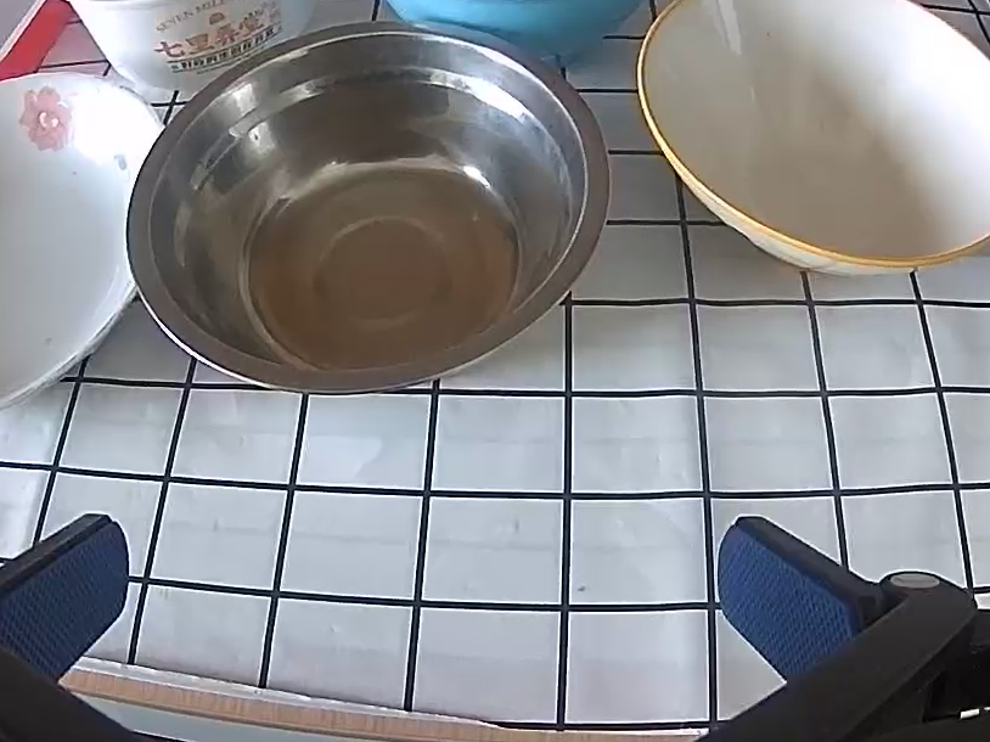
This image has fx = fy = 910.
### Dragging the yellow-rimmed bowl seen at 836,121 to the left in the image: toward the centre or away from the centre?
Toward the centre

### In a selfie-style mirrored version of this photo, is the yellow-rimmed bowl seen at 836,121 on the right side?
No

